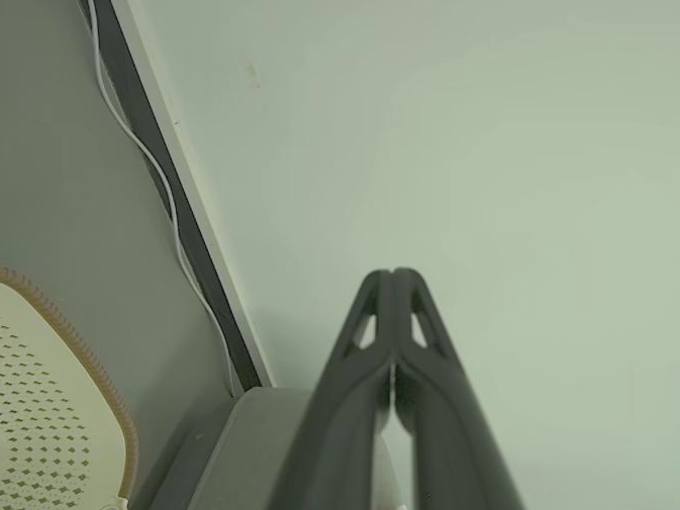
From the camera, how far is point (500, 225) (inches)?
=> About 25.7 inches
Camera distance of point (579, 282) (inches)?
=> About 26.6 inches
At what distance from the camera does point (177, 271) appear (inches)?
=> About 29.5 inches
I need to know which of point (112, 310) and point (461, 29) is farther from the camera.
=> Point (112, 310)
